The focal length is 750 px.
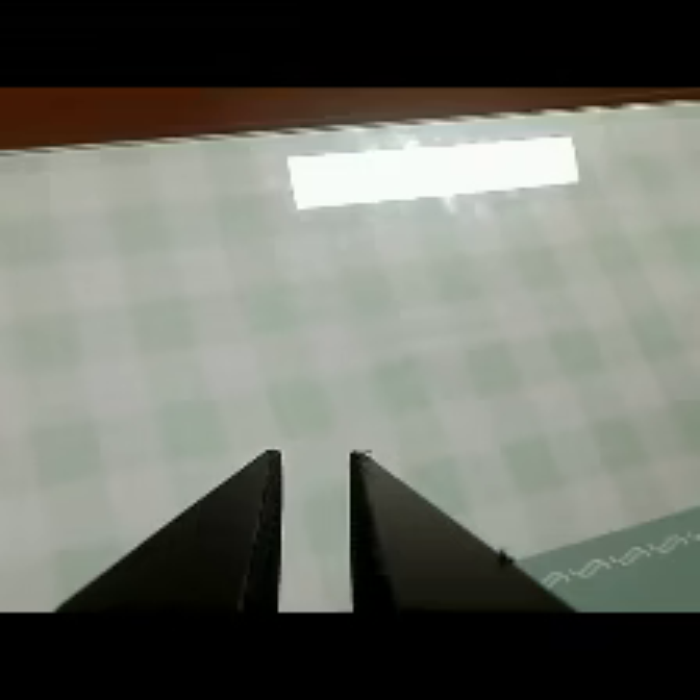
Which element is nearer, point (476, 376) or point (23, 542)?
point (23, 542)

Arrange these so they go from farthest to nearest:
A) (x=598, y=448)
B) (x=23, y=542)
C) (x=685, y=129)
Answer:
1. (x=685, y=129)
2. (x=598, y=448)
3. (x=23, y=542)

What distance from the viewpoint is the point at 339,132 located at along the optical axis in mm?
626

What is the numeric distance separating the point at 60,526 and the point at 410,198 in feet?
1.204

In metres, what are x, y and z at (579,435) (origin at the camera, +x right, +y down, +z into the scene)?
(0.190, 0.055, 0.563)

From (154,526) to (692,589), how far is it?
0.378m

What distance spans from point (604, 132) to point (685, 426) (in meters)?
0.290

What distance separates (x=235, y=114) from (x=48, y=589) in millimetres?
390

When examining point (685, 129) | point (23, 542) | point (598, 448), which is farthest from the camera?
point (685, 129)

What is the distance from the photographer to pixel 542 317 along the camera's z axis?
601mm

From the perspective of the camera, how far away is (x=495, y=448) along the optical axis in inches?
21.36

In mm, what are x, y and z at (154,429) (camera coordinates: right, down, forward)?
(-111, 44, 489)

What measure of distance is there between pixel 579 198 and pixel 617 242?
5.1 centimetres

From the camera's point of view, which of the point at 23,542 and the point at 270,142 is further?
the point at 270,142

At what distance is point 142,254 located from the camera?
538 mm

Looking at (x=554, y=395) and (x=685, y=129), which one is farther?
(x=685, y=129)

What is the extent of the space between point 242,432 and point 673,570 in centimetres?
32.3

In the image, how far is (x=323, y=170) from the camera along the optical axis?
23.89 inches

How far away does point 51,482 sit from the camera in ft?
1.508

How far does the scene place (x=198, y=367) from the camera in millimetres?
513

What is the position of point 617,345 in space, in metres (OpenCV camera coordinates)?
(0.235, -0.014, 0.607)

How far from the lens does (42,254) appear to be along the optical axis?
51.9 cm

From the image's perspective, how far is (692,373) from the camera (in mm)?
613
